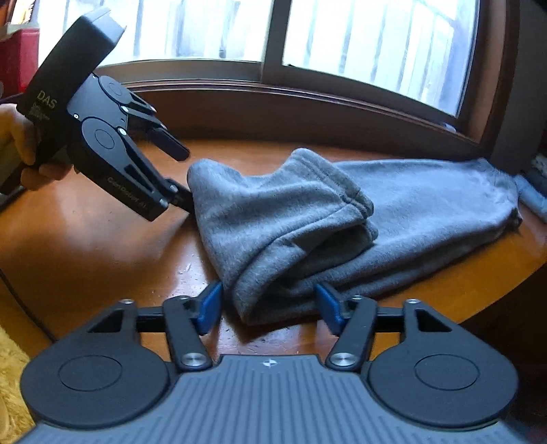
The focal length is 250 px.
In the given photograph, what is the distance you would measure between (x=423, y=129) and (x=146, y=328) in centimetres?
70.2

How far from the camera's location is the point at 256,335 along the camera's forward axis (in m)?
0.137

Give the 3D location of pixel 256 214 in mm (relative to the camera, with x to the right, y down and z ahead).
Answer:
(-14, -11, 156)

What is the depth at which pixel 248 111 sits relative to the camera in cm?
43.4

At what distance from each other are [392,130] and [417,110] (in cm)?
20.3

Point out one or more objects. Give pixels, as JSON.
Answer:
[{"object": "gray garment", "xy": [308, 218]}]

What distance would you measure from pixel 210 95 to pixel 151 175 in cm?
30.4

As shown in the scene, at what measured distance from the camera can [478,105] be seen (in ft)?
1.878

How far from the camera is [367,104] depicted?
49.9cm

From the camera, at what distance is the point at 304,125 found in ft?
1.567

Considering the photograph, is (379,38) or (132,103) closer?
(132,103)

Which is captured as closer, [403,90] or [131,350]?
[131,350]

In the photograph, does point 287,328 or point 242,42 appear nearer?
point 287,328

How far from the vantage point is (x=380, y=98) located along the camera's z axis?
0.574 m

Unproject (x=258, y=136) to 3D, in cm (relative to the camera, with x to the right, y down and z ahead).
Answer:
(-3.8, -18.6, 46.6)

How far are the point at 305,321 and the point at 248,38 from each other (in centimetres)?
61.9

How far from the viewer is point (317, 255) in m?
0.148

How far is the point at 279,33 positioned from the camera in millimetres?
435
